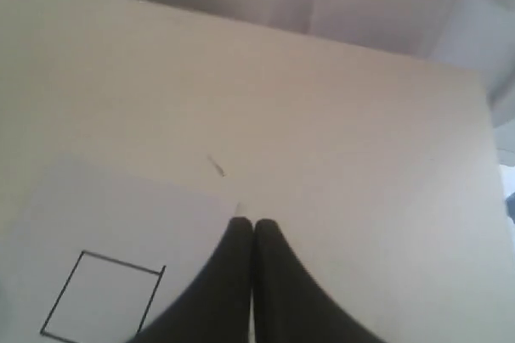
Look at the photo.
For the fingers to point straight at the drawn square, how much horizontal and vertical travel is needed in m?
0.149 left, then 0.209 down
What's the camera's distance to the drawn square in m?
0.404
